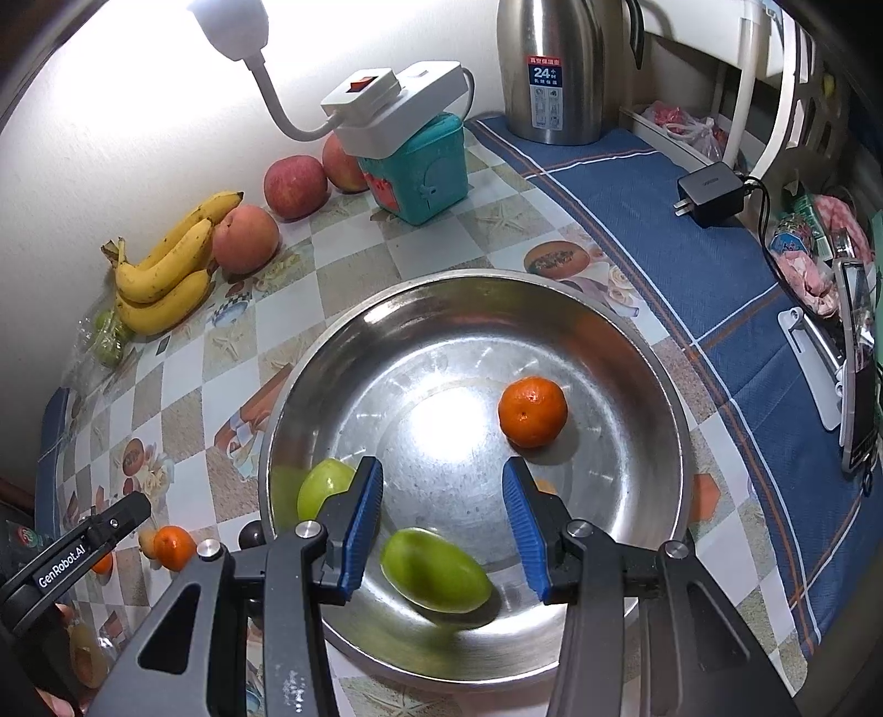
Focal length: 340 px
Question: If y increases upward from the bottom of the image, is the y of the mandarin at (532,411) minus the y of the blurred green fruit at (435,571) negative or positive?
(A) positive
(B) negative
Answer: A

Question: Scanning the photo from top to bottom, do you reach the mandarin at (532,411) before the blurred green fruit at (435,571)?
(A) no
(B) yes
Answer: B

